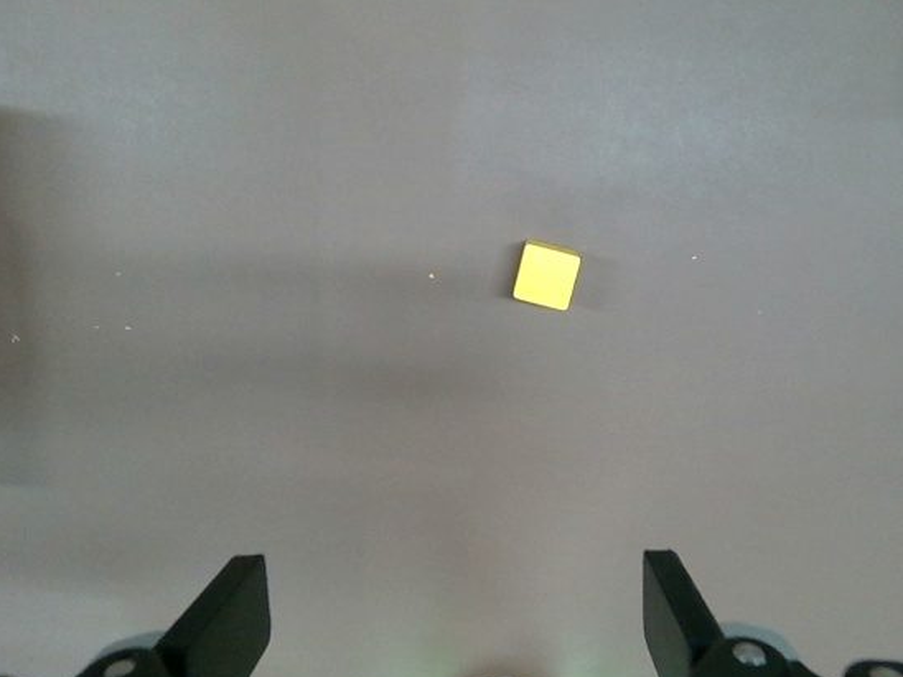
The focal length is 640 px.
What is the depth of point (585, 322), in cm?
61.4
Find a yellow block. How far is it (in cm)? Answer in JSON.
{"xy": [547, 272], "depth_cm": 56.1}
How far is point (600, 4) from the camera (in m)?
0.548
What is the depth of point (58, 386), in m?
0.665
